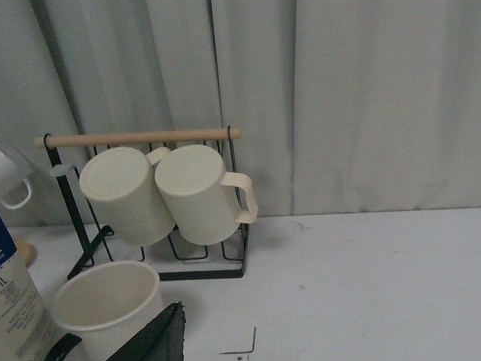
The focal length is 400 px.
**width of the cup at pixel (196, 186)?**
87 mm

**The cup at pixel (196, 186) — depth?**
Close to 414 mm.

